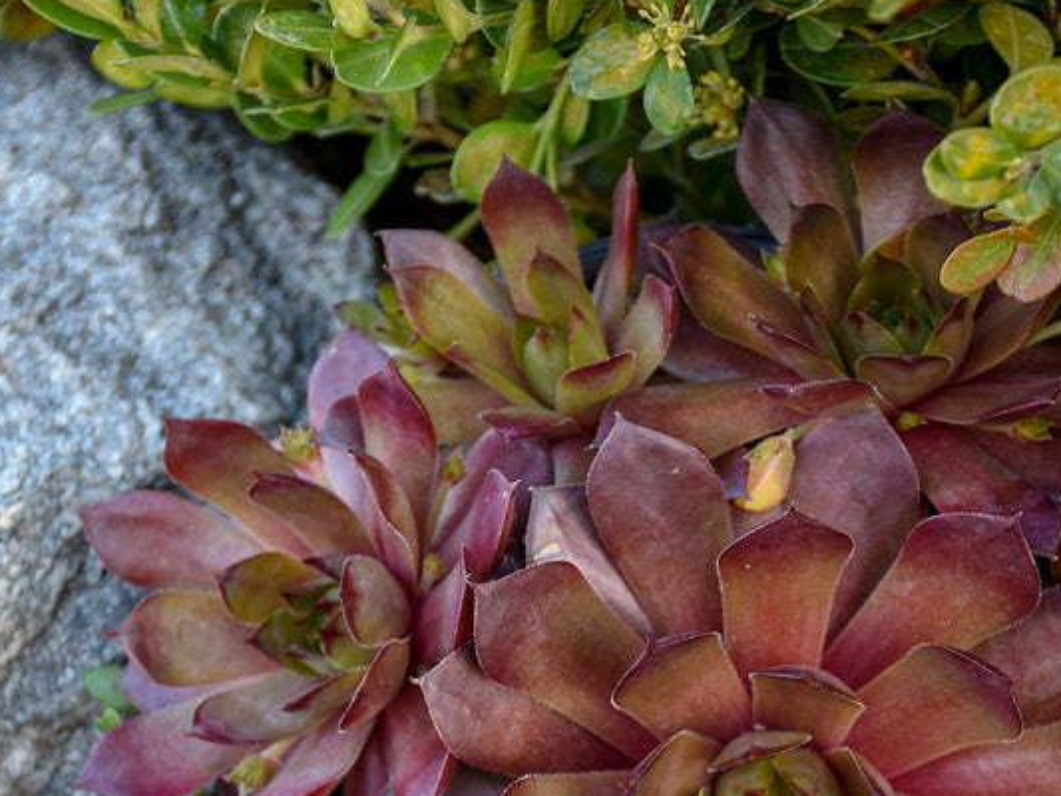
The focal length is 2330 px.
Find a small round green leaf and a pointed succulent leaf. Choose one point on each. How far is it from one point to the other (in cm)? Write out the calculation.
Small round green leaf: pixel (393, 60), depth ≈ 36.8 cm
Pointed succulent leaf: pixel (1058, 785), depth ≈ 36.6 cm
Difference in the image plane ≈ 15.5 cm
Depth difference = 36.8 − 36.6 = 0.2 cm
Total distance = √(difference in the image plane² + depth difference²) = √(15.5² + 0.2²) = 15.5 cm
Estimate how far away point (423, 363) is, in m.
0.416
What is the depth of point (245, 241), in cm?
45.7
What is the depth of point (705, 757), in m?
0.363
